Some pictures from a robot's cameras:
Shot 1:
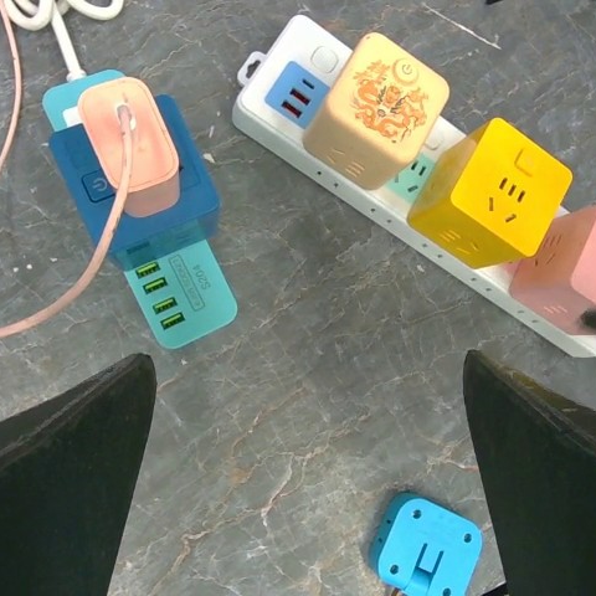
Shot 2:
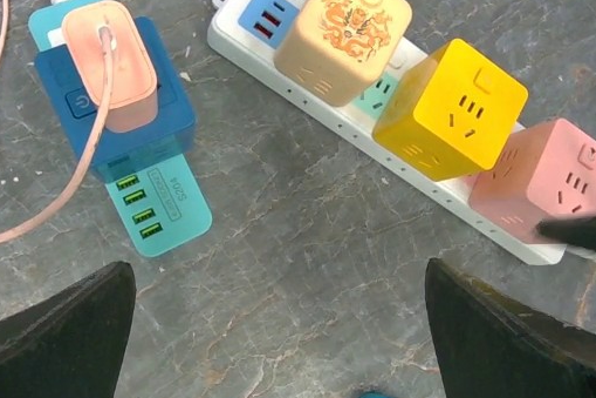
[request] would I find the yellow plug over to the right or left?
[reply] Right
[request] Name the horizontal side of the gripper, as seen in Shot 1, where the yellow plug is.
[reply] Right
